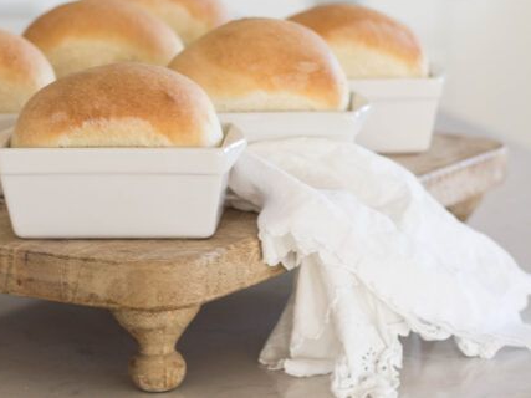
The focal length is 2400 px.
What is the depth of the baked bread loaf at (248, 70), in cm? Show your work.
Edges: (169, 67), (340, 64)
Real span ≈ 10.4 cm
Span in pixels = √((340 − 169)² + (67 − 64)²) = 171 px
Depth = focal length × real span ÷ span in pixels = 2400 × 10.4 ÷ 171 = 146.0 cm
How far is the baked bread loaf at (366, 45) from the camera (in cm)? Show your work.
Edges: (288, 18), (428, 74)
Real span ≈ 10.0 cm
Span in pixels = √((428 − 288)² + (74 − 18)²) = 151 px
Depth = focal length × real span ÷ span in pixels = 2400 × 10.0 ÷ 151 = 158.9 cm
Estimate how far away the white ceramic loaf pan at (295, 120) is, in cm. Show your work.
Edges: (221, 122), (367, 100)
Real span ≈ 9.0 cm
Span in pixels = √((367 − 221)² + (122 − 100)²) = 148 px
Depth = focal length × real span ÷ span in pixels = 2400 × 9.0 ÷ 148 = 145.9 cm
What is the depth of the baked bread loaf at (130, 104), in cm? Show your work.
Edges: (10, 133), (223, 133)
Real span ≈ 12.0 cm
Span in pixels = 223 − 10 = 213 px
Depth = focal length × real span ÷ span in pixels = 2400 × 12.0 ÷ 213 = 135.2 cm
